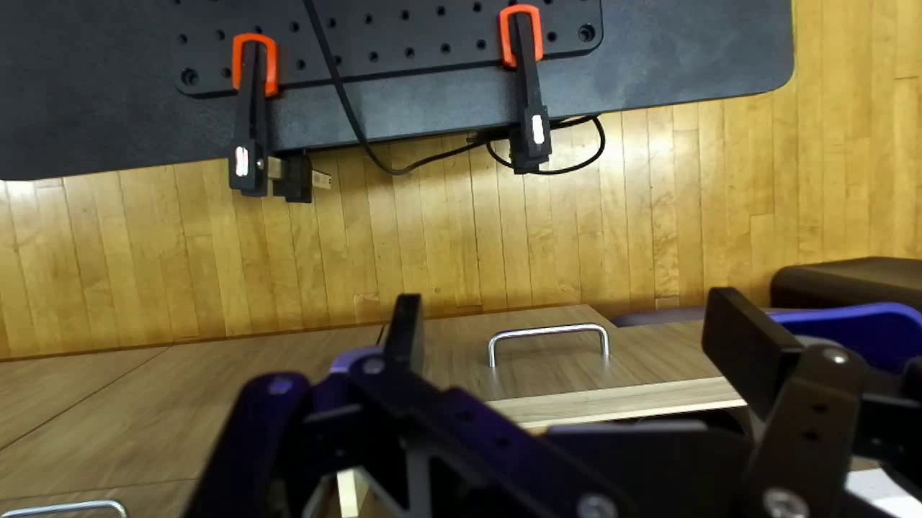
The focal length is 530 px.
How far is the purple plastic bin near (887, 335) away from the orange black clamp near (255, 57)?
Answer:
About 898mm apart.
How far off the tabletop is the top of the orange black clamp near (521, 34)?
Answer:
Its top is 46mm up.
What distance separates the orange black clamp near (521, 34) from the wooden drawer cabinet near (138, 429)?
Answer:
Just about 677mm.
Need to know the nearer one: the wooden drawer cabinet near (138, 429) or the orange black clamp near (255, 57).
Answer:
the orange black clamp
